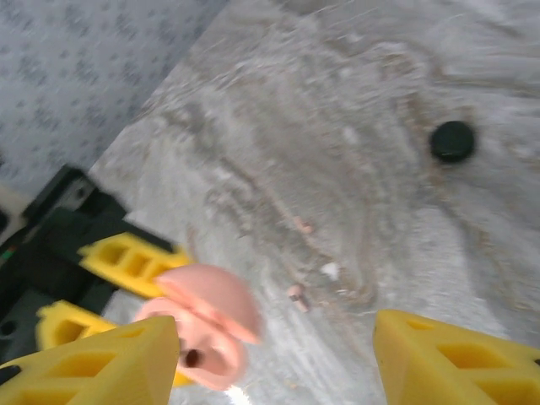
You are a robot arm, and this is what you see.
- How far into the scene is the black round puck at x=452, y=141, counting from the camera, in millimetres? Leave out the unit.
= 354
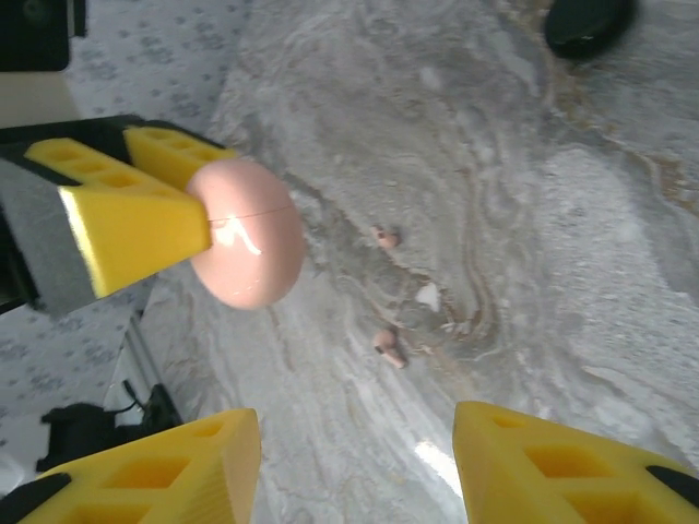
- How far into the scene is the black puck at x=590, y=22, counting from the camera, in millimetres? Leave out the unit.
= 237
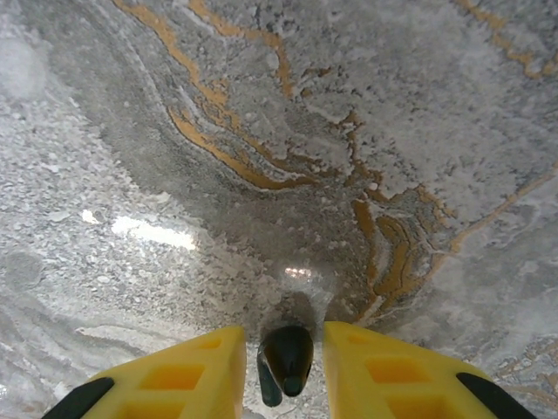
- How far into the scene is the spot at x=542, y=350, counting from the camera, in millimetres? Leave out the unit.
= 87
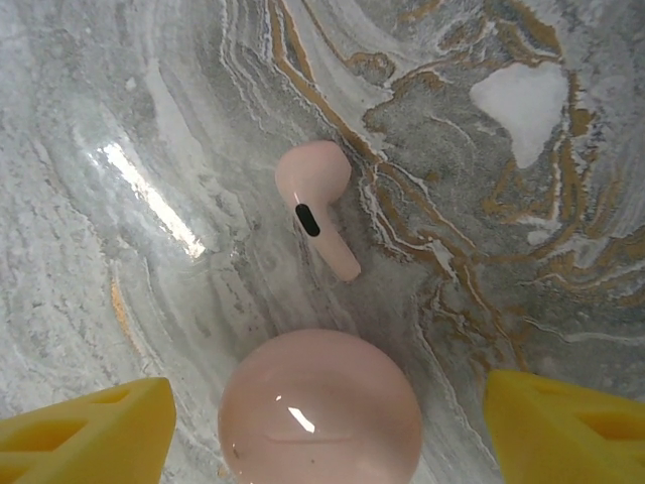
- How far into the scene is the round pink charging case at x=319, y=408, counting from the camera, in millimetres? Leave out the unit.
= 84
